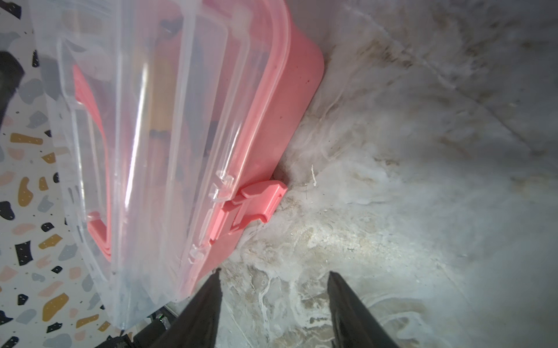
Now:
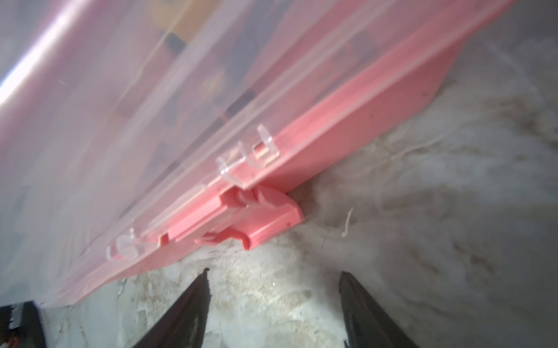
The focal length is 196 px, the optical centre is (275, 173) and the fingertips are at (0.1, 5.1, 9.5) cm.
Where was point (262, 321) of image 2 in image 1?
[296, 257]
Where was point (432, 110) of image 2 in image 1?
[329, 74]
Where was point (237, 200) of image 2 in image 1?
[233, 205]
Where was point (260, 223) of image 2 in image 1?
[265, 202]
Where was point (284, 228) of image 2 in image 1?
[279, 198]
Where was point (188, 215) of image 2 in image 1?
[216, 225]
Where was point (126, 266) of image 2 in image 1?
[202, 263]
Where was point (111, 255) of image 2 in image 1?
[192, 261]
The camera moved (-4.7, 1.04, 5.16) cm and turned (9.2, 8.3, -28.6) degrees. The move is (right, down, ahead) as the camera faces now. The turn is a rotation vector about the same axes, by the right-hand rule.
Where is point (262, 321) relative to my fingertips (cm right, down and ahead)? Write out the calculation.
Same point in image 1: (296, 257)
Lens distortion: small
With the camera's turn undone = (296, 257) rotated by (-9.2, -8.3, 28.6) degrees = (214, 290)
Shift in x = 214 - 262 = -48 px
Pixels from centre = 214 - 275 = -61 px
Depth = (focal length * move right - pixels from centre * move ahead) / shift = (196 * (-4.7) - (-61) * 5.16) / (-48) = (-921.2 - (-314.76)) / (-48) = -606.44 / (-48) = 12.6 cm
Right of the camera ≈ -0.8 cm
Down from the camera ≈ 8.9 cm
From the fingertips = (right, down, depth) - fingertips = (-0.8, 8.9, 12.6) - (0.1, 5.1, 9.5) = (-0.9, 3.8, 3.1) cm
Would the fingertips close on that exact spot? no
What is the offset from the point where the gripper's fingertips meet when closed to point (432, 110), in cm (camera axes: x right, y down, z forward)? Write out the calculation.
Same point in image 1: (329, 74)
Lens distortion: small
With the camera's turn undone = (329, 74) rotated by (-9.2, -8.3, 28.6) degrees = (328, 140)
Shift in x = 328 - 432 = -104 px
Pixels from centre = 328 - 275 = 53 px
Depth = (focal length * move right - pixels from centre * move ahead) / shift = (196 * (-4.7) - 53 * 5.16) / (-104) = (-921.2 - 273.48) / (-104) = -1194.68 / (-104) = 11.5 cm
Right of the camera ≈ 9.2 cm
Down from the camera ≈ -3.4 cm
From the fingertips = (right, down, depth) - fingertips = (9.2, -3.4, 11.5) - (0.1, 5.1, 9.5) = (9.1, -8.5, 2.0) cm
Would the fingertips close on that exact spot? no
